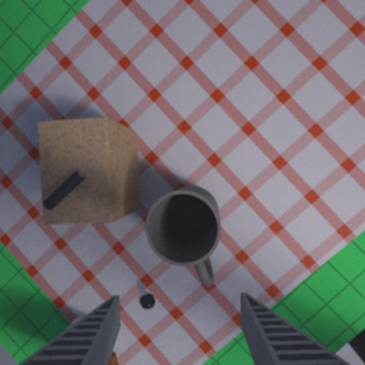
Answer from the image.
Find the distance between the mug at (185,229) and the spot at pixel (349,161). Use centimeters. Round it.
21 cm or so.
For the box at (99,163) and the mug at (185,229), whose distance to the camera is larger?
The mug is farther.
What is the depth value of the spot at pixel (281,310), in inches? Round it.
Roughly 13 in.
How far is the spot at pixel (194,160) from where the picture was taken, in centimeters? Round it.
Close to 34 cm.
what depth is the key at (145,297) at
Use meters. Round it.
0.35 m, roughly.
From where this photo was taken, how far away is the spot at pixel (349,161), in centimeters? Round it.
About 32 cm from the camera.
